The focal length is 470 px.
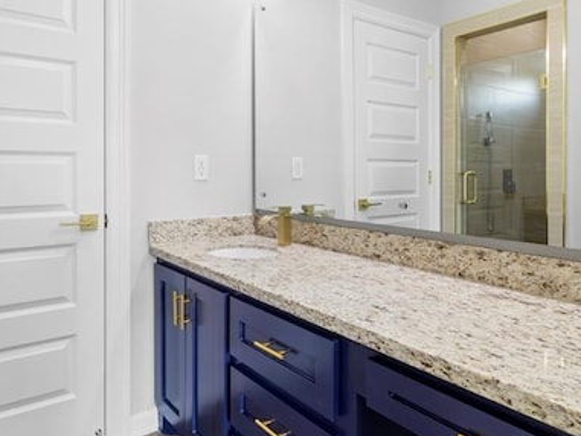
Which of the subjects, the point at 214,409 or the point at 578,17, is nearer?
the point at 578,17

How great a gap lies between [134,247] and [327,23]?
1.27m

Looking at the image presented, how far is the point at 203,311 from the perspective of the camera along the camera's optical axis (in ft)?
5.50

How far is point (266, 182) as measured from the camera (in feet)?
7.58

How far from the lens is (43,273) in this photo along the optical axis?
6.03ft

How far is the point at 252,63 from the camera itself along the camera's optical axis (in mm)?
2326

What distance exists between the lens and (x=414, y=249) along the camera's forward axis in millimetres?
1638

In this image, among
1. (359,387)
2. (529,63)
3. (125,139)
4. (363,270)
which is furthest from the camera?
(125,139)

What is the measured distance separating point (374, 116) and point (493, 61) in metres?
0.49

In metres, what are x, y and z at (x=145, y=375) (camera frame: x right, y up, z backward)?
(-0.63, -0.68, -2.13)

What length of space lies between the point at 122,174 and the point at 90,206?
181mm

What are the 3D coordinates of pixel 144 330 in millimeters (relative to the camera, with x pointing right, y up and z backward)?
(-639, -483, -2113)

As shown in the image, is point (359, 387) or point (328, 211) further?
point (328, 211)

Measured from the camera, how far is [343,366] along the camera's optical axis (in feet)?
3.62

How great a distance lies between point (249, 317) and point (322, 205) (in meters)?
0.78

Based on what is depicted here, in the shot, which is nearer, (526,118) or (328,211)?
(526,118)

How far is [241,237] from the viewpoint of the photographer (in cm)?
234

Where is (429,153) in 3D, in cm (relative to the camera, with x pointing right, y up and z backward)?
(47, 22, -158)

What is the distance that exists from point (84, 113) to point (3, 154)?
327mm

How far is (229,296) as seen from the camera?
1522 millimetres

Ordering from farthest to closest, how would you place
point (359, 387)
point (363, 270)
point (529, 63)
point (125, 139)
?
point (125, 139)
point (363, 270)
point (529, 63)
point (359, 387)

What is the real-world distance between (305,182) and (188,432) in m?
1.10

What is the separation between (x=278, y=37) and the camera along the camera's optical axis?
220 cm
